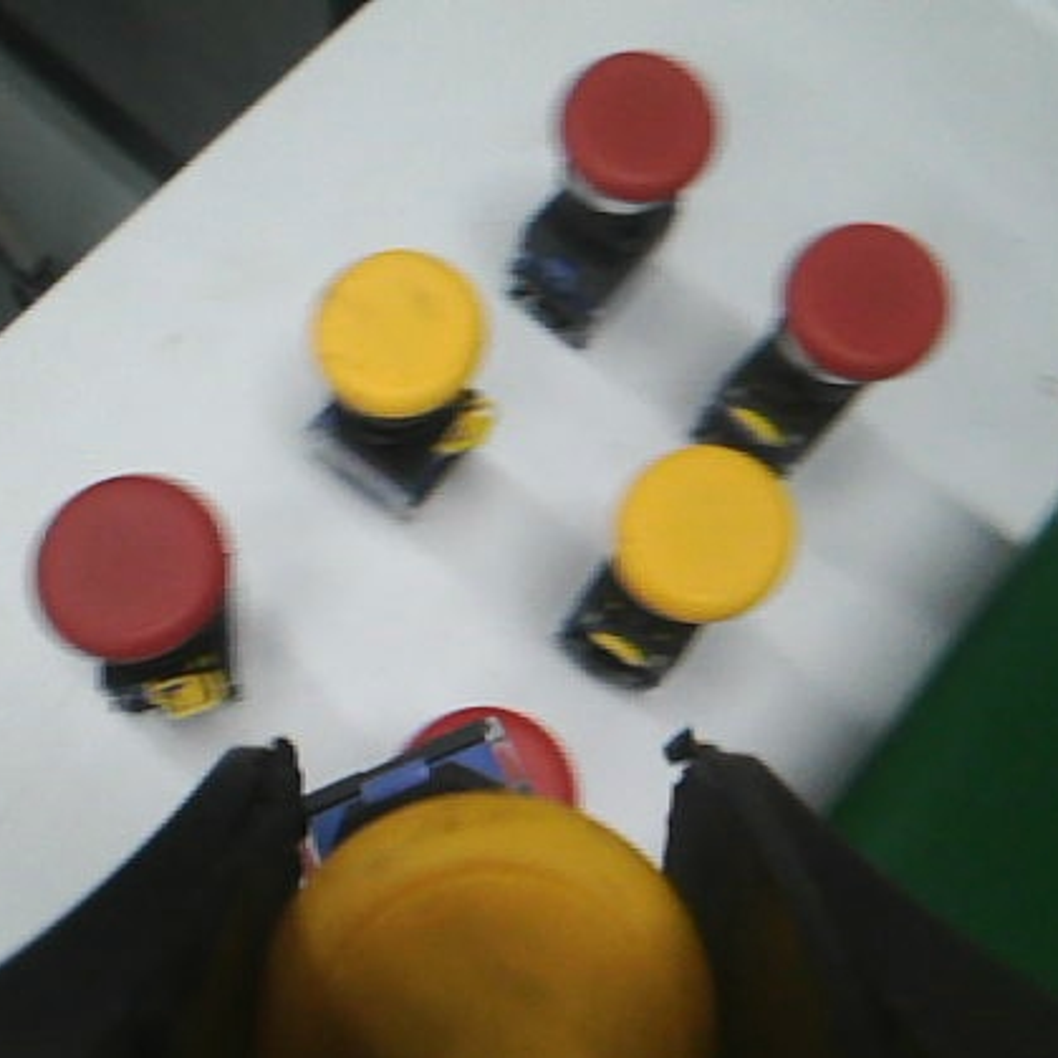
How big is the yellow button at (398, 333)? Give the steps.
Real span ≈ 3.7 cm
Edges: (321, 365), (481, 301)
Span in the image = √((481 - 321)² + (365 - 301)²) = 172 px
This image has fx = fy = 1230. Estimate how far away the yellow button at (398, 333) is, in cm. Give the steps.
Depth = focal length · real span / span in the image = 1230 · 3.7 / 172 = 26.5 cm
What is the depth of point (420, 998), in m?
0.096
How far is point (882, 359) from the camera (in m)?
0.269
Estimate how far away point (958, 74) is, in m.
0.383
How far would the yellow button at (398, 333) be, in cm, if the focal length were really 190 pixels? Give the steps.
Depth = focal length · real span / span in the image = 190 · 3.7 / 172 = 4.1 cm
